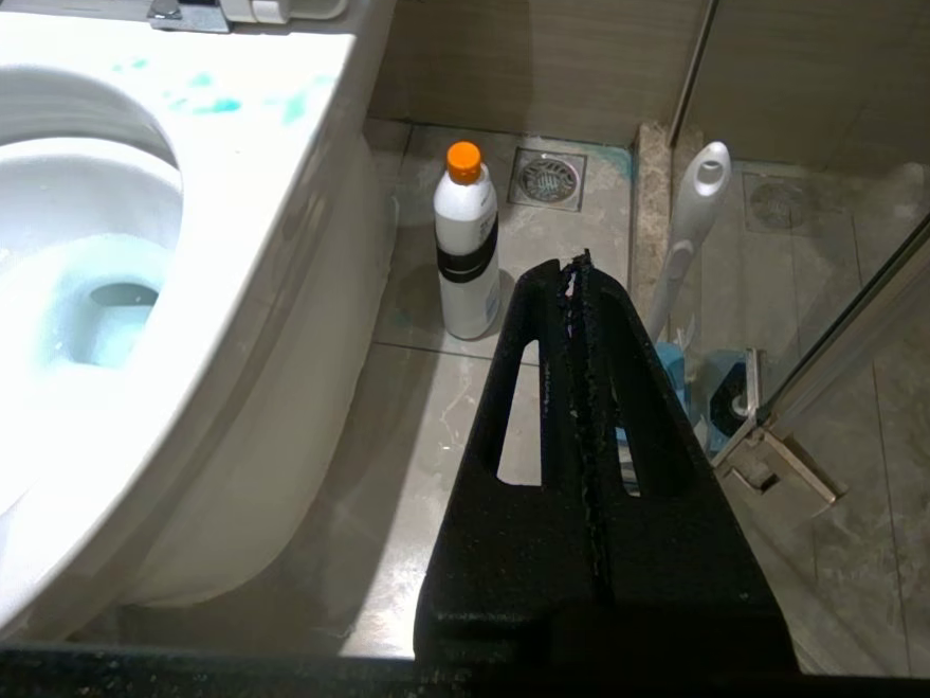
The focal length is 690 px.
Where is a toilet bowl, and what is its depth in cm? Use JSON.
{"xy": [109, 209], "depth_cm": 55.1}
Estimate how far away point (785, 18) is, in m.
0.750
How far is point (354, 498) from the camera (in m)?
0.735
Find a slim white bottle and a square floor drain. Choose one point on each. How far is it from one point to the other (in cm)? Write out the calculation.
Slim white bottle: pixel (467, 196), depth ≈ 63.6 cm
Square floor drain: pixel (546, 172), depth ≈ 97.8 cm
Offset in the image plane ≈ 13.3 cm
Depth offset = 97.8 - 63.6 = 34.2 cm
Straight-line distance = √(offset in the image plane² + depth offset²) = √(13.3² + 34.2²) = 36.7 cm
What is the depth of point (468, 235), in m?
0.662
